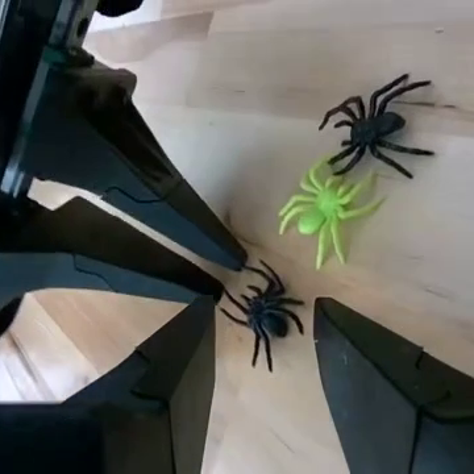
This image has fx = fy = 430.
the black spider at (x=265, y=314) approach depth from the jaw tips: 2 centimetres
